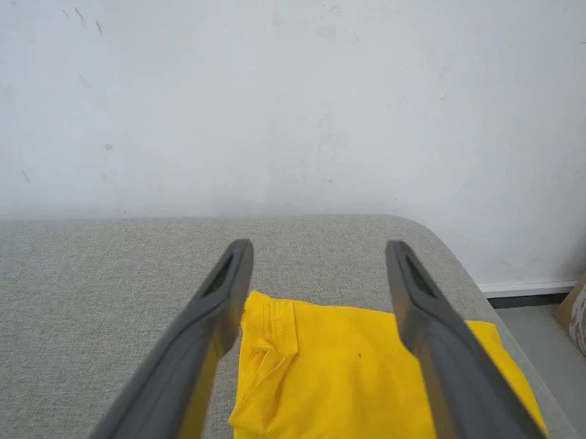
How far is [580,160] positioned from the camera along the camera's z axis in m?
0.556

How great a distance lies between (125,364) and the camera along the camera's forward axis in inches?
10.71

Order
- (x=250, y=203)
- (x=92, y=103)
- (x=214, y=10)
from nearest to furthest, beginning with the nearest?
(x=214, y=10), (x=92, y=103), (x=250, y=203)

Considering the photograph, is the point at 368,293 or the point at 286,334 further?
the point at 368,293

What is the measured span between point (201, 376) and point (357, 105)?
1.521 ft

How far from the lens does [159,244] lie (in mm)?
391

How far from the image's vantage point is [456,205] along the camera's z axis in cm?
60.4

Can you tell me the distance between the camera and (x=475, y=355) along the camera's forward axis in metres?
0.066

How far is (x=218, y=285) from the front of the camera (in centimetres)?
9.2

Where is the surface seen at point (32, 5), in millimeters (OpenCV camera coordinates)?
(-291, -239, 387)

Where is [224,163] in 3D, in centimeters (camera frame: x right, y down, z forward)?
(-10.2, -8.4, 52.7)

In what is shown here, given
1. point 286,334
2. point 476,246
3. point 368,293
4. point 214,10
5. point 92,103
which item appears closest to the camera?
point 286,334

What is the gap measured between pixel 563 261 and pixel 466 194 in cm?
34.8

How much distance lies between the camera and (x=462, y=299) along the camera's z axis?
35.8cm

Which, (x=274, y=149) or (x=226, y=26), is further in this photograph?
(x=274, y=149)

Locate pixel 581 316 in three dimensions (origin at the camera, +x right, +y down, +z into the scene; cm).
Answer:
(61.7, 20.9, 69.3)

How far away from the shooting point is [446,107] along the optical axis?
1.599ft

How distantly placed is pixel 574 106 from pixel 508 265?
35.3 cm

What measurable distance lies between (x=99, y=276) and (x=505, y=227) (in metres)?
0.668

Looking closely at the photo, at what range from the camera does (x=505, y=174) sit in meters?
0.567

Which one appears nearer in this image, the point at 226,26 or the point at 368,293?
the point at 368,293

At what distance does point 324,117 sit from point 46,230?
36.6 centimetres

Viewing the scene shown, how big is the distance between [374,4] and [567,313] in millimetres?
776
